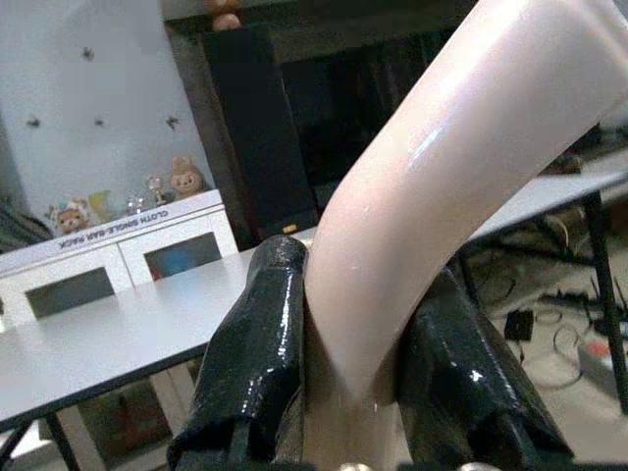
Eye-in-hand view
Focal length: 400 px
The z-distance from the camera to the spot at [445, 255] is 0.06 meters.
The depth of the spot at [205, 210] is 1.16 meters.
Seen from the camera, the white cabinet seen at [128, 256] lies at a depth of 1.11 meters.
